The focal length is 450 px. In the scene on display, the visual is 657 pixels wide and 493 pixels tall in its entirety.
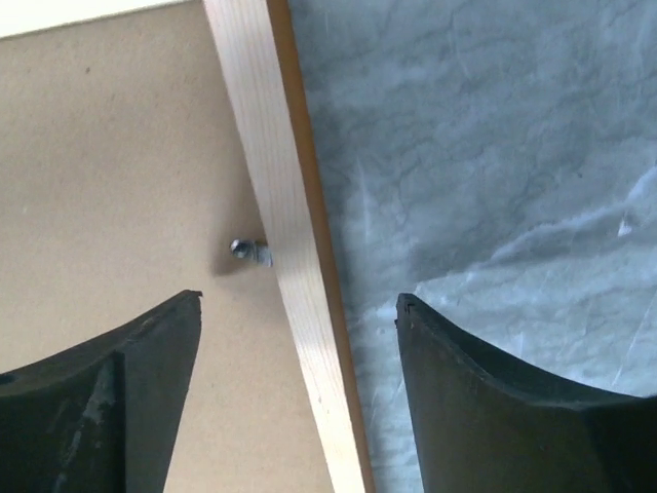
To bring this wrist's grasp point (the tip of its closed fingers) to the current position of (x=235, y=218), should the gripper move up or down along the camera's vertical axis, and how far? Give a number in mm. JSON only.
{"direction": "up", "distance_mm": 28}

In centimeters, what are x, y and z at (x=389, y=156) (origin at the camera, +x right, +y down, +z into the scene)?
(1.8, -2.7, 13.6)

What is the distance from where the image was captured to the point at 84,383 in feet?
0.244

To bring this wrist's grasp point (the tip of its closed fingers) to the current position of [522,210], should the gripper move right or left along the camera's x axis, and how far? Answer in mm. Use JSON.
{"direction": "right", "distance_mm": 71}

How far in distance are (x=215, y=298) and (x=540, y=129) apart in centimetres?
12.9

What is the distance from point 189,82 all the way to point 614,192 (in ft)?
0.426

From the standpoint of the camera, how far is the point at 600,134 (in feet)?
0.407

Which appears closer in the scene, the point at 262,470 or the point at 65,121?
the point at 65,121

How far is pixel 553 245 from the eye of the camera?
14.5 centimetres

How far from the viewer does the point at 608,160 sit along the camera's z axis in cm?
12.8

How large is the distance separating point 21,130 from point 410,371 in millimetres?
151

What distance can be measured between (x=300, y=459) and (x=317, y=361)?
0.098 metres

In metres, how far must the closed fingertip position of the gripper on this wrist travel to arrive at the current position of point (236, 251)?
0.031

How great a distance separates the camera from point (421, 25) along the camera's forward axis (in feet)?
0.378

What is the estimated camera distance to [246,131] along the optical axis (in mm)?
120

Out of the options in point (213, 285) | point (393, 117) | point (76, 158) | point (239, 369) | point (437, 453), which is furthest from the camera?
point (239, 369)

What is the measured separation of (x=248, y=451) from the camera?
23.5 centimetres

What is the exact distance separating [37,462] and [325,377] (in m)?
0.116

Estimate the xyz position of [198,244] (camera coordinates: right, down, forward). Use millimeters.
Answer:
(-49, -1, 165)

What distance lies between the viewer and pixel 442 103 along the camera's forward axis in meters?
0.125

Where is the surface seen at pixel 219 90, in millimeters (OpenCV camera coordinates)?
(-33, -46, 131)

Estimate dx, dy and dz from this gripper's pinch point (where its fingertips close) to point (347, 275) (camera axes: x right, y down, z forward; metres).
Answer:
(0.017, -0.007, 0.014)

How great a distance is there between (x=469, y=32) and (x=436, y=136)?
2.8 cm

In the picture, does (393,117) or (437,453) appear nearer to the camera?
(437,453)

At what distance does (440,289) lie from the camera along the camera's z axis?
16.0 centimetres

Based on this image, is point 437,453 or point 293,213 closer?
point 437,453

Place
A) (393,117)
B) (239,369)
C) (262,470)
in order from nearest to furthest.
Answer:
(393,117), (239,369), (262,470)
